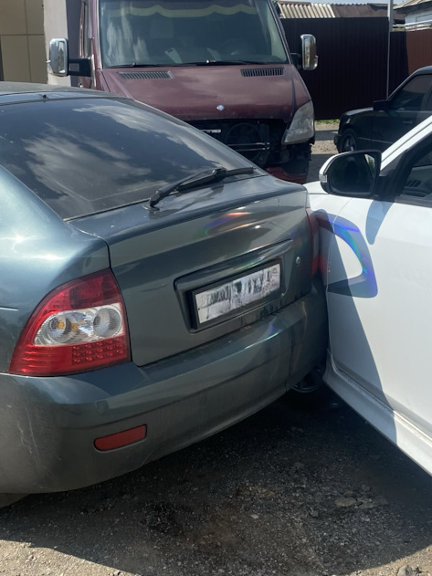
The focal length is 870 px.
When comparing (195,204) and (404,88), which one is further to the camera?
(404,88)

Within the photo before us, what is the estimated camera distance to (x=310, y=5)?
48.6 meters

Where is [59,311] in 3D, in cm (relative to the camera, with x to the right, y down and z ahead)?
(-51, 8, 284)

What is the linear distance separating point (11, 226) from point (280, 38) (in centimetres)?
662

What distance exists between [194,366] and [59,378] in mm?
528

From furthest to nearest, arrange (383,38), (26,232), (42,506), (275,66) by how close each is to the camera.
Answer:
(383,38), (275,66), (42,506), (26,232)

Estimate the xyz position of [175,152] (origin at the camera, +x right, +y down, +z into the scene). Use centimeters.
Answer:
(-18, -59, 383)

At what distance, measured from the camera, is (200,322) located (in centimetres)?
321

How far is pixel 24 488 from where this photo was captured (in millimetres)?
3052

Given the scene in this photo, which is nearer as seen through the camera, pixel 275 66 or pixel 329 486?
pixel 329 486

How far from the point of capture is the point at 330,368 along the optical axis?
3.91 metres

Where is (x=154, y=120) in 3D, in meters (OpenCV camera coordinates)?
(-0.29, -0.79, 4.12)

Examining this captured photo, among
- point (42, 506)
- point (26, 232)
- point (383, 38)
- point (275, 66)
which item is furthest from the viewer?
point (383, 38)

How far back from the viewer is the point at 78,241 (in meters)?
2.92

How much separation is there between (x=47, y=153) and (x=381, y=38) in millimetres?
22016

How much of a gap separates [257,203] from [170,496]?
128 cm

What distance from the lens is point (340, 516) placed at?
342cm

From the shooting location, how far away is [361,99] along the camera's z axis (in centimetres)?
2429

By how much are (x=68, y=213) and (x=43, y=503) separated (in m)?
1.28

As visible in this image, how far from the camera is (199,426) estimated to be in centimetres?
321

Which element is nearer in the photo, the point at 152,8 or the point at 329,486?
the point at 329,486

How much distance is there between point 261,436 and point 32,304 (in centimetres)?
165

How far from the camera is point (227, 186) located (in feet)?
12.1
